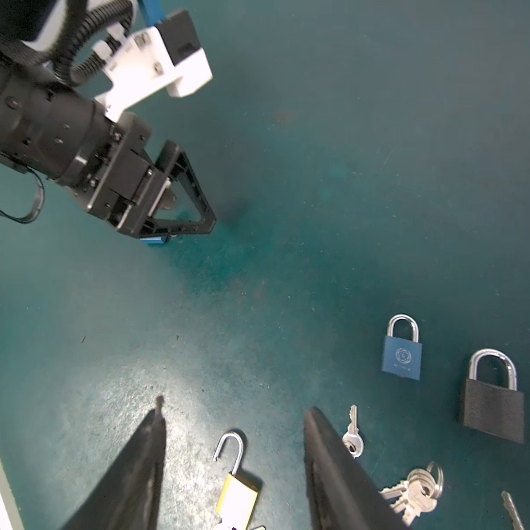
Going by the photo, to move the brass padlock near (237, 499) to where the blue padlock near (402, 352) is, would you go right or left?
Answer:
right
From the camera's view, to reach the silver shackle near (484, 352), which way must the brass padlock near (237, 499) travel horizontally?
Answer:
right
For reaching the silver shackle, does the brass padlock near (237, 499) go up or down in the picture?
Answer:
up
